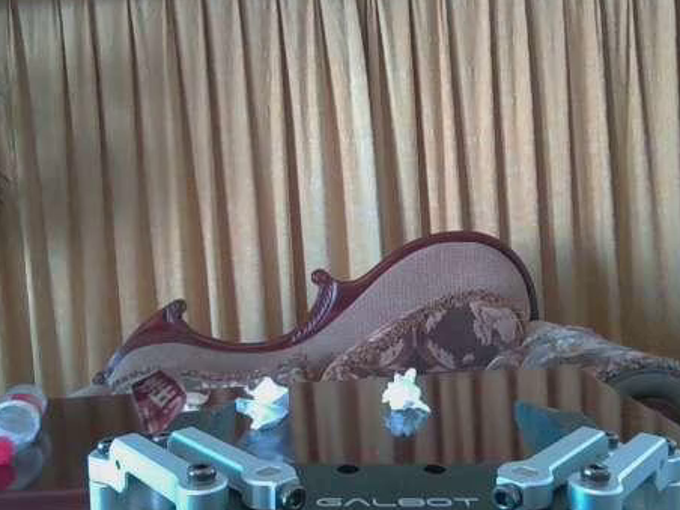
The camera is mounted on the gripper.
> Let me know the depth of the surface at column 333, row 355. Spell it out.
two hundred sixteen centimetres
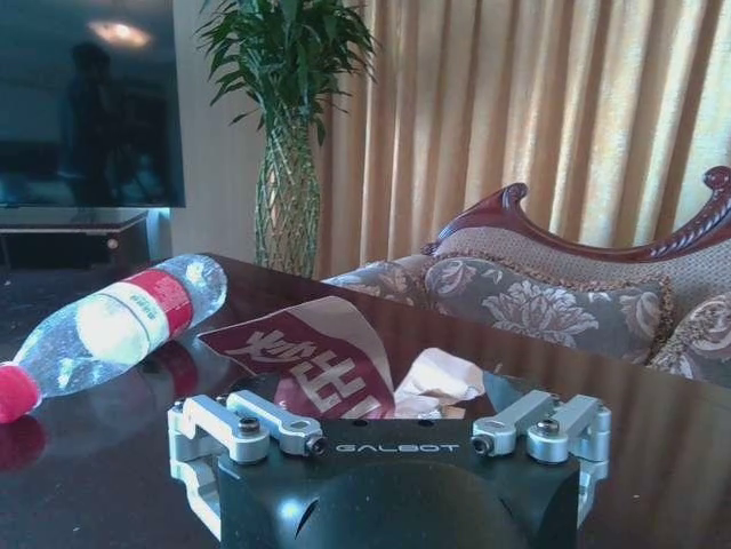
> Let me know the depth of the surface at column 167, row 153. Spell it out.
two hundred nineteen centimetres
